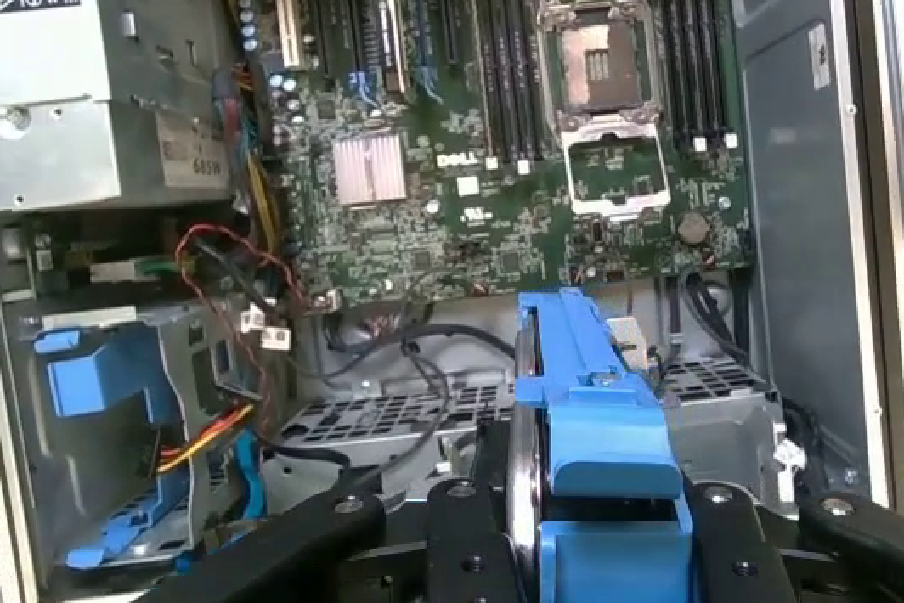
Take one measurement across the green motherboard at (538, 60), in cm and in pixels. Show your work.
Actual size ≈ 31.8 cm
Endpoints: (258, 91), (729, 40)
Size in the image = √((729 − 258)² + (91 − 40)²) = 474 px
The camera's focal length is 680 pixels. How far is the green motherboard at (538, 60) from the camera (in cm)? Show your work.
Depth = focal length × actual size / size in the image = 680 × 31.8 / 474 = 45.6 cm
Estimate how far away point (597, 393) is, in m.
0.116
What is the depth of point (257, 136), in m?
0.442
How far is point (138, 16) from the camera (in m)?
0.335
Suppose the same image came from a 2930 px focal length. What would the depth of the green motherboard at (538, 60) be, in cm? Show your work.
Depth = focal length × actual size / size in the image = 2930 × 31.8 / 474 = 196.6 cm
